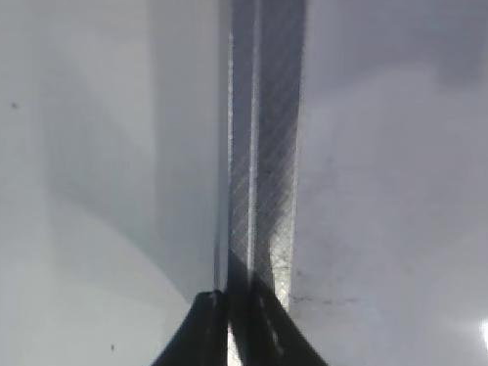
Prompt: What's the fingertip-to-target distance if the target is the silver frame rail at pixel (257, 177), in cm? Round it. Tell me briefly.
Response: 4cm away.

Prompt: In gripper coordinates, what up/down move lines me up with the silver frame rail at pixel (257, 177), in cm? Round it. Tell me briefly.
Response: Move 4cm up.

